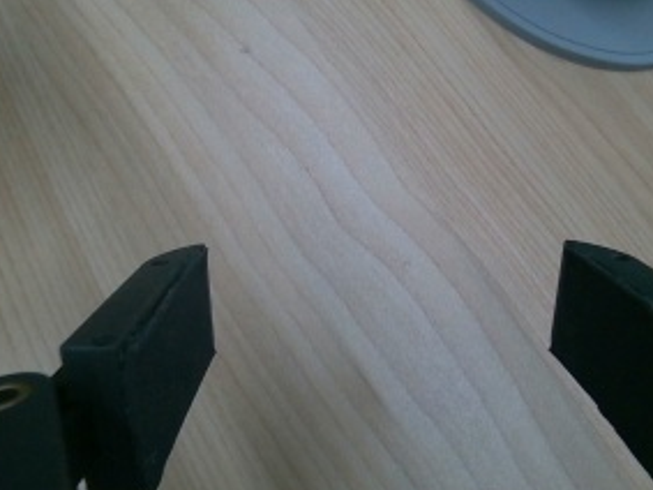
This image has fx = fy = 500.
Point column 534, row 75 further away than point column 483, row 320? Format: JSON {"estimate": true}
Where along the depth axis is the plate at column 594, row 15, counting from the camera? Use cm. Round it. Format: JSON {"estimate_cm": 21}
Check: point column 416, row 112 nearer than 40 cm to camera? Format: JSON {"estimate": true}
For this image, determine the depth of point column 42, row 329. Use cm. Round it. Format: JSON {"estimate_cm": 13}
From where this photo was taken, how far away is point column 243, row 179? Use cm. Round it. Format: JSON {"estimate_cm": 16}
Point column 324, row 128 and point column 224, row 449: which is further from the camera? Format: JSON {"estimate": "point column 324, row 128"}
Find the real distance, not the image one, between point column 416, row 112 and the plate at column 594, row 15. Use cm. Round it. Format: JSON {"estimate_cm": 11}
Please determine how far apart point column 224, row 449 and point column 42, row 329 are. Use cm. Round it. Format: JSON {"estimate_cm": 6}
